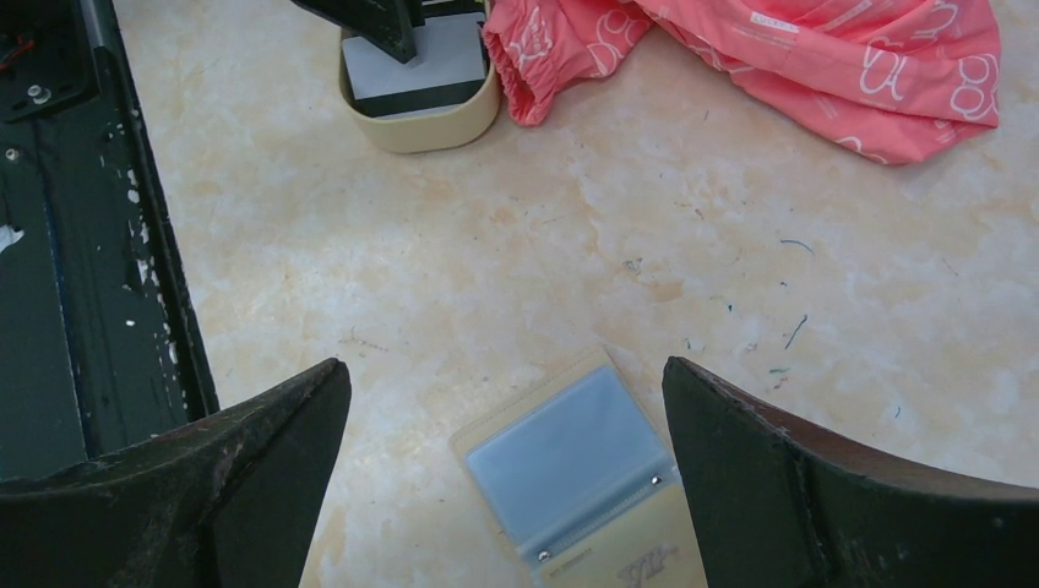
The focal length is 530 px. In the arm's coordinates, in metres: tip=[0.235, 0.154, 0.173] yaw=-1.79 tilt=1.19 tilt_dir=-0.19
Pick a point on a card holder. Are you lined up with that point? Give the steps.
Card holder: at (576, 478)
Going straight down, the gripper lands at: (527, 422)
Gap right in the picture ~ 0.026 m
Gap up in the picture ~ -0.030 m
Picture right, in the arm's axes = (cos(yaw), sin(yaw)) = (cos(-1.79), sin(-1.79)) = (-0.217, -0.976)
Picture up, in the arm's axes = (-sin(yaw), cos(yaw)) = (0.976, -0.217)
Move = gap right * picture right + gap up * picture up = 0.026 * (-0.217, -0.976) + (-0.030) * (0.976, -0.217) = (-0.035, -0.019) m
Goal = tip + move = (0.235, 0.154) + (-0.035, -0.019) = (0.200, 0.135) m
Distance to move = sqrt((-0.035)**2 + (-0.019)**2) = 0.040 m
Lined up (within 0.02 m)? 0.040 >= 0.02, so no
